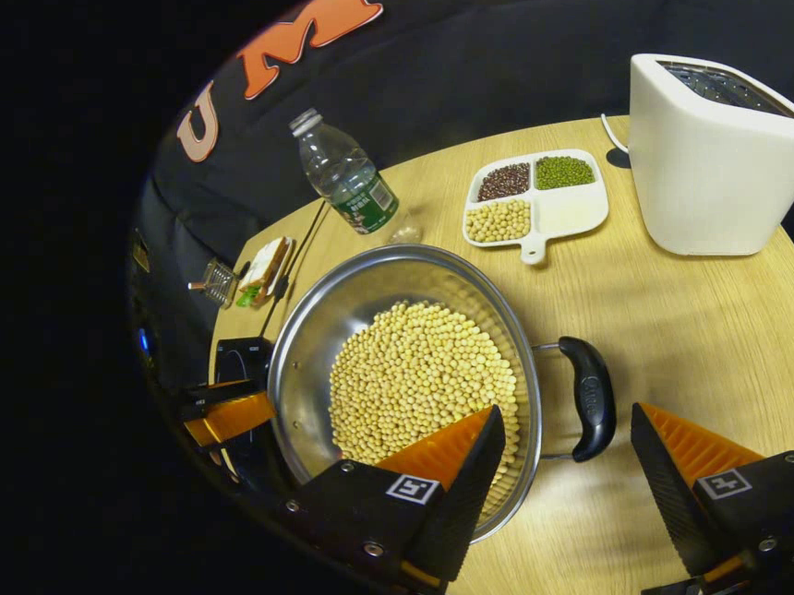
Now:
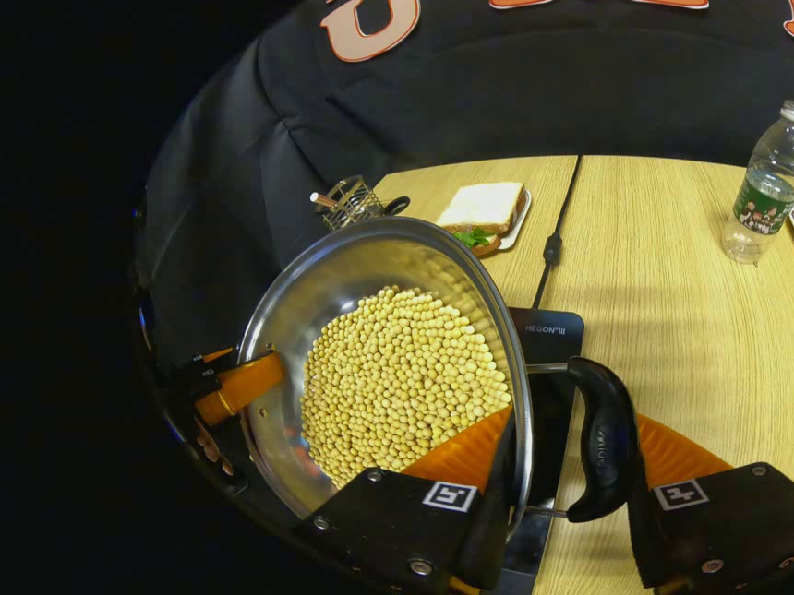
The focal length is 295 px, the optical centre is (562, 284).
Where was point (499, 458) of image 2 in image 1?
on the gripper
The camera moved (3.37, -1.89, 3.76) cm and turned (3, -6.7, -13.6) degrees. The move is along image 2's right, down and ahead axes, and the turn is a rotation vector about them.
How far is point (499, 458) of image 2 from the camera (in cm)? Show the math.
In image 1: it moves with the camera, so can't triangulate
Estimated depth ≈ 8.8 cm
